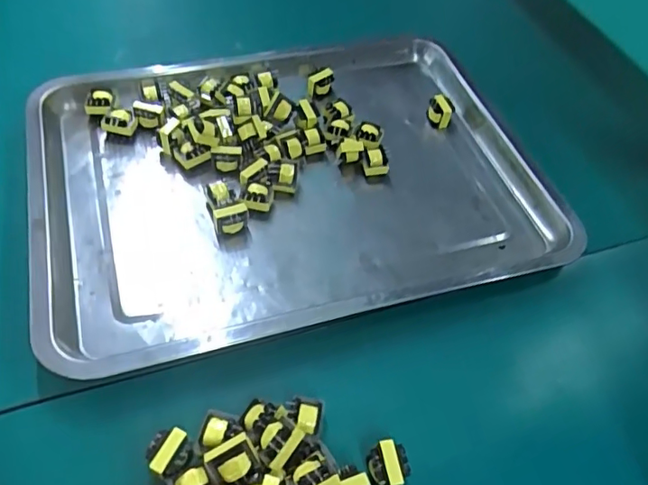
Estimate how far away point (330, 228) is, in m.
0.426
